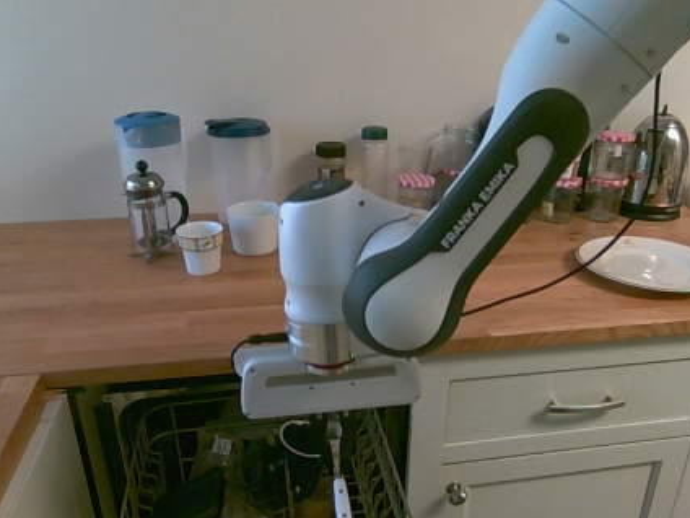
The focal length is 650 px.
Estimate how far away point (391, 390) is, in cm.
72.0
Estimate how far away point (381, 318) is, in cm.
54.1
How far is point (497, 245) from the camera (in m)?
0.524
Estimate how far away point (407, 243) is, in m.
0.534
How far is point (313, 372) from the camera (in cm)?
70.6
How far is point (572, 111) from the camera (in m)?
0.493
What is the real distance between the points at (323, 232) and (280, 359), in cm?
15.9
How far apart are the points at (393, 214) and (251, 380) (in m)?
0.236
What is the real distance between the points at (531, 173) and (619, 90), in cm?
9.8
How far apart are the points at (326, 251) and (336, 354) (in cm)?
11.3
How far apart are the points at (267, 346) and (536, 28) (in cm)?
40.0
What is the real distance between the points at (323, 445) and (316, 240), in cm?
26.5
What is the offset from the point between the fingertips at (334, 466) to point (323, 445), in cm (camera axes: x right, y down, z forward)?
-1.3, -3.2, -2.8
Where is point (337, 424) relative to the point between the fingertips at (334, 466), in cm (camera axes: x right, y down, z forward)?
0.4, -5.9, -3.8
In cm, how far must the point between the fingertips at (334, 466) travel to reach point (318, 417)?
8.3
